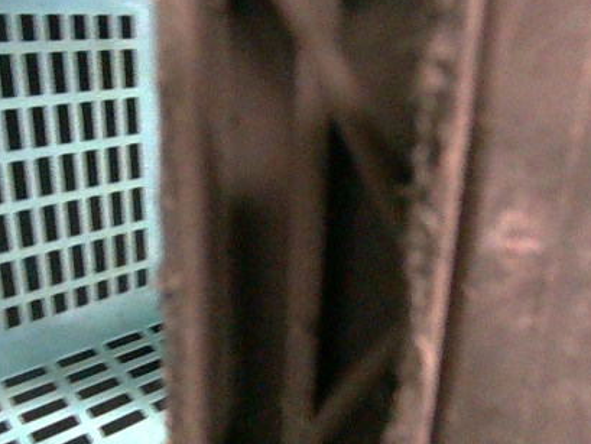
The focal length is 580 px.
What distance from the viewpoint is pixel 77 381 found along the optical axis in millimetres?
309

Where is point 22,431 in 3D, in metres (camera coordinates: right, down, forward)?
(-0.133, 0.102, 0.272)

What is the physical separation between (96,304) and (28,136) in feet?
0.35

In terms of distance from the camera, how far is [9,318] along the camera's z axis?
30.0 centimetres

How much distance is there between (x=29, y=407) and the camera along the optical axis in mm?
288

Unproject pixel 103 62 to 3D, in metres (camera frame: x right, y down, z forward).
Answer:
(-0.101, -0.084, 0.297)

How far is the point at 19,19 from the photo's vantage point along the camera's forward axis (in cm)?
26.0

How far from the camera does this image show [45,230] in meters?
0.30

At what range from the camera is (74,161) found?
0.994 ft

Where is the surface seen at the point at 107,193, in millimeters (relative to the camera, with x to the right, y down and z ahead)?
(-106, -16, 322)

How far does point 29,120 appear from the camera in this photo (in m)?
0.28

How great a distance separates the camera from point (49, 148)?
0.29 meters

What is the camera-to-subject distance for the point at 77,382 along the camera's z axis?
0.31 m
